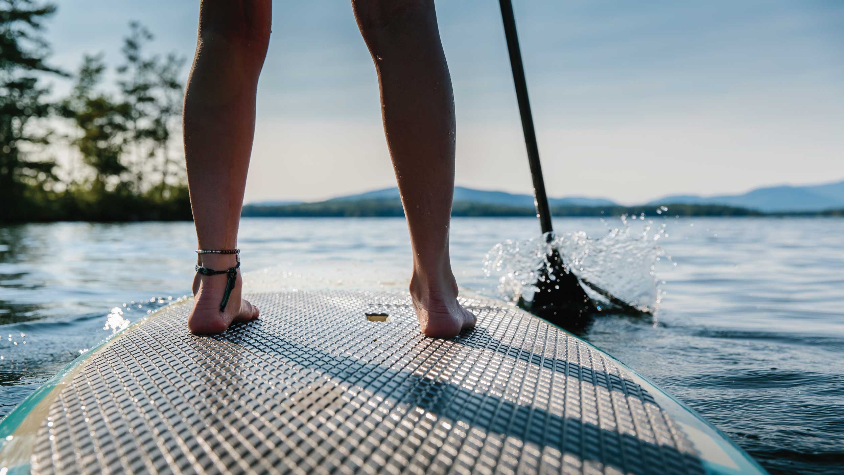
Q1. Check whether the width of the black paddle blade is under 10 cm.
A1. no

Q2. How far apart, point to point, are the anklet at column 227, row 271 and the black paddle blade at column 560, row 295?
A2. About 84.4 cm.

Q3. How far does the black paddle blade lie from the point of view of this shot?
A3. 147.2 cm from the camera.

